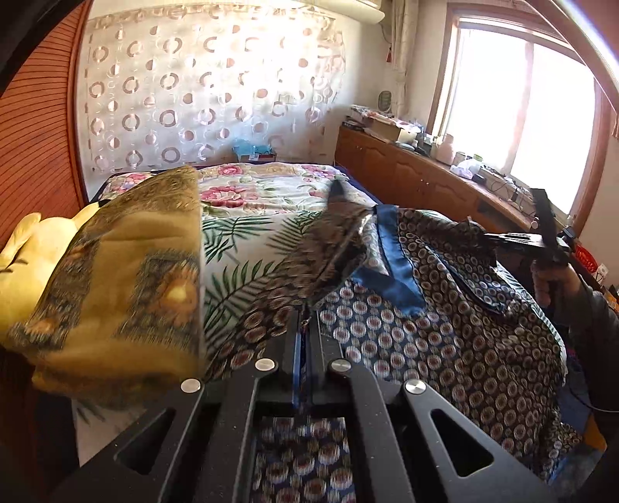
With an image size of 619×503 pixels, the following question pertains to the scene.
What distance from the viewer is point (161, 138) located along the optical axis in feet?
4.82

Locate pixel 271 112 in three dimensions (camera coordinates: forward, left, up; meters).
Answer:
(1.725, 0.276, 1.248)

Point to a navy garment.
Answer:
[445, 333]

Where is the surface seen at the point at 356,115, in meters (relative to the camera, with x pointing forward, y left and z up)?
(1.850, -0.478, 1.309)

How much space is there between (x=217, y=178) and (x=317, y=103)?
4.277ft

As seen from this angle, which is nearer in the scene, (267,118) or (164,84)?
(164,84)

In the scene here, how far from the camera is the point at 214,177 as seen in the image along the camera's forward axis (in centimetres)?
112.4

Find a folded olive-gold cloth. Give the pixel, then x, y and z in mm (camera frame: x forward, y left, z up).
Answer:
(128,279), at (172, 159, -18)

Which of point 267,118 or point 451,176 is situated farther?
point 267,118

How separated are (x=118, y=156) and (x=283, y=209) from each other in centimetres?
160.9

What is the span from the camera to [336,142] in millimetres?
2129

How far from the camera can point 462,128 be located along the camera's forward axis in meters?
1.38

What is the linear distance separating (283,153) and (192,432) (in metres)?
2.19

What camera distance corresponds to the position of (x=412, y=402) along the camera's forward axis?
5.6 cm

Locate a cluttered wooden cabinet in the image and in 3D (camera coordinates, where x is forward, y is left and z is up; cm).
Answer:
[422,178], at (140.7, -80.1, 54.9)

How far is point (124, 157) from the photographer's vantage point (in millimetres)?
1394

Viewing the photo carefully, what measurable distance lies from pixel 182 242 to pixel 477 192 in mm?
1456

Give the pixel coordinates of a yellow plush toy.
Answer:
[35,255]

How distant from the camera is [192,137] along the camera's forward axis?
62.38 inches

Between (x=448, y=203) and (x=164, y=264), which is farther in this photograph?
(x=448, y=203)

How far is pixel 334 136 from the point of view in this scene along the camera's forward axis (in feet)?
6.81
